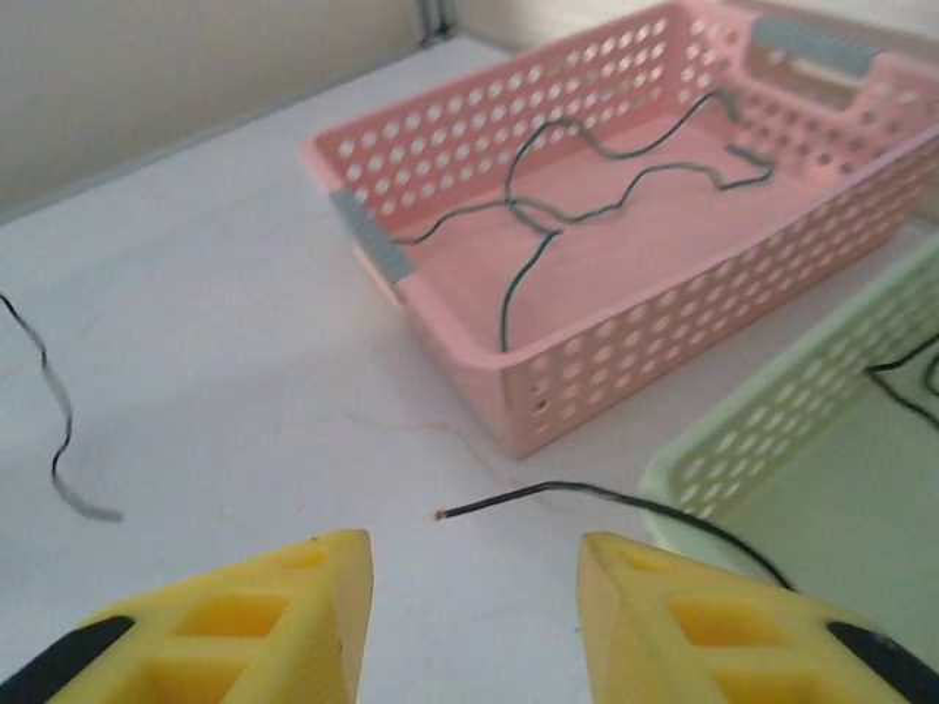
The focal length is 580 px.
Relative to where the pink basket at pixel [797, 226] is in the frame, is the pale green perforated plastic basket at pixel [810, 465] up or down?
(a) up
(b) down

b

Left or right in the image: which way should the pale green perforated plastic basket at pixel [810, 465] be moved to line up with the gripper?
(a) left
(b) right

a

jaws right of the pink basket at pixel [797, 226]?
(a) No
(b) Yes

a

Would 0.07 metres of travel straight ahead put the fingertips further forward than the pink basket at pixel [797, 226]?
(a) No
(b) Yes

a

